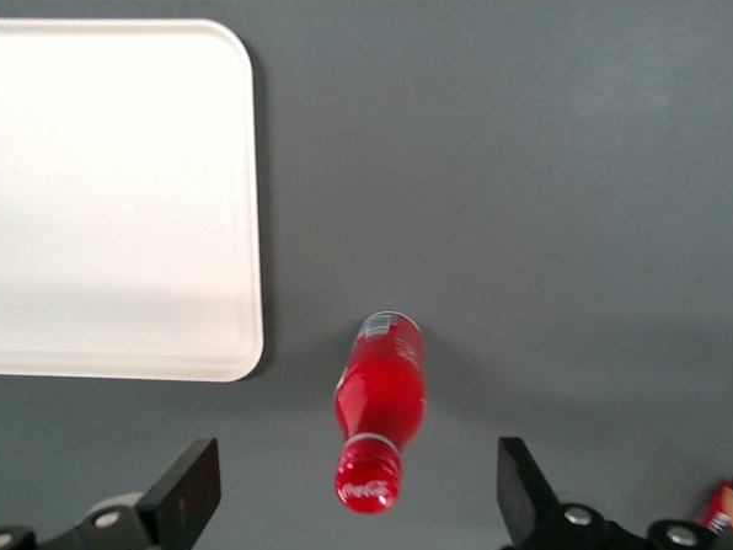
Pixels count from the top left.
Query: Out of the bottle seen at x=381, y=409 and the spot at pixel x=271, y=202, which is closer in?
Result: bottle seen at x=381, y=409
Query: The spot at pixel x=445, y=491 — depth (centimetres)? Round it. Digits only.
Result: 40
Query: If I'm looking through this camera, how far away is the spot at pixel x=380, y=273 (centimetres)? Round it. Digits only.
Result: 37
Query: What depth does the camera see the spot at pixel x=664, y=247 at (centimetres)? Round it. Digits only.
Result: 35
Query: What depth does the camera see the spot at pixel x=123, y=123 at (centimetres)? Round it. Digits only.
Result: 36
Query: Next: the spot at pixel x=722, y=181 or the spot at pixel x=12, y=293, which is closer to the camera?
Result: spot at pixel x=722, y=181
Query: distance the bottle seen at x=381, y=409 and the spot at pixel x=12, y=293
(Unit: centimetres) Round it. Digits only.
Result: 33
